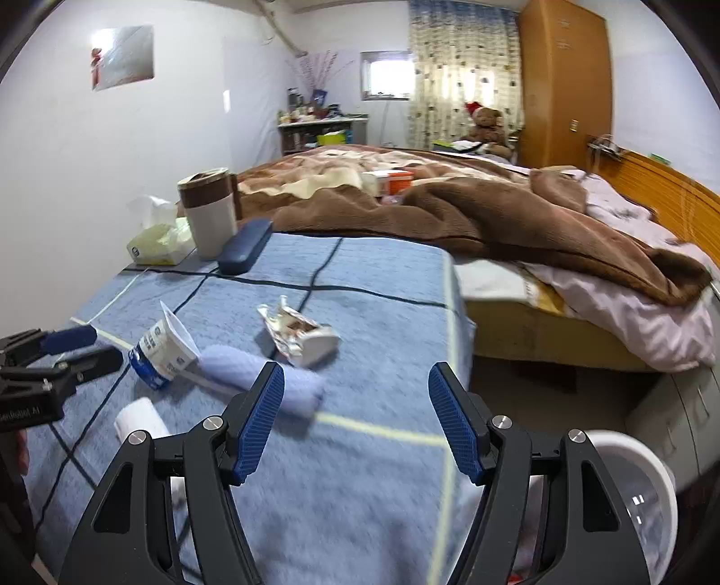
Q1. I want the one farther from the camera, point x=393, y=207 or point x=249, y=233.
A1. Point x=393, y=207.

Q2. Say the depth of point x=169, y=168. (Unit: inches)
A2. Roughly 47.1 in.

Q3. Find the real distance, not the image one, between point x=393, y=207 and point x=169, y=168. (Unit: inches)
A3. Roughly 54.6 in.

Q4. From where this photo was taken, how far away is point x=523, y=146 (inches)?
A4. Roughly 68.5 in.

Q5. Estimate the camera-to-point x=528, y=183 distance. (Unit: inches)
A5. Roughly 33.6 in.

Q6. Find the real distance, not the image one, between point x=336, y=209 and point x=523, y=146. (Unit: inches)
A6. Roughly 84.8 in.

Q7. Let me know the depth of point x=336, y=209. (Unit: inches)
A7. Roughly 22.8 in.

